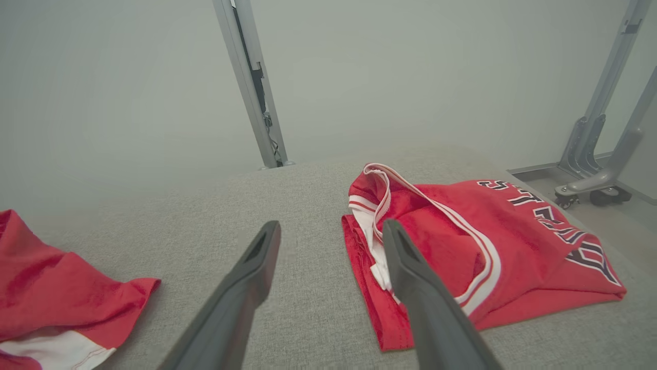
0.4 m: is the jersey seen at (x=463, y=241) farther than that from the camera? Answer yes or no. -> no
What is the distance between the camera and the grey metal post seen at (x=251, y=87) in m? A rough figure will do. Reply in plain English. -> Roughly 0.63 m.
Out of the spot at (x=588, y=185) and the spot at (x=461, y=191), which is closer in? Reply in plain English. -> Going with the spot at (x=461, y=191).
